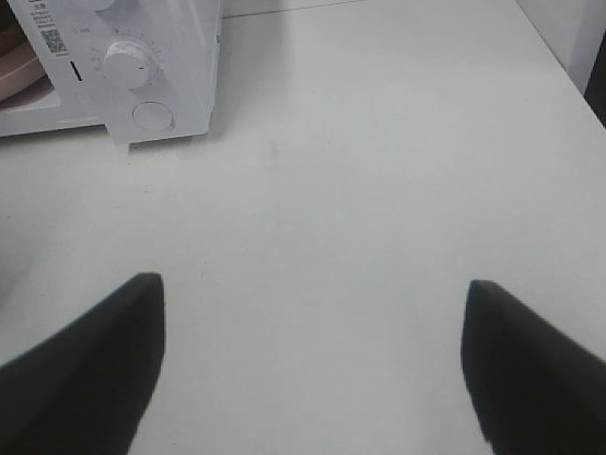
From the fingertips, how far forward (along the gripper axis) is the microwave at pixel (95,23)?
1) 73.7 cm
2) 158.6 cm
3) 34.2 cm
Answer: 3)
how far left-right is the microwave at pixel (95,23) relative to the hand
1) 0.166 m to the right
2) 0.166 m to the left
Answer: 2)
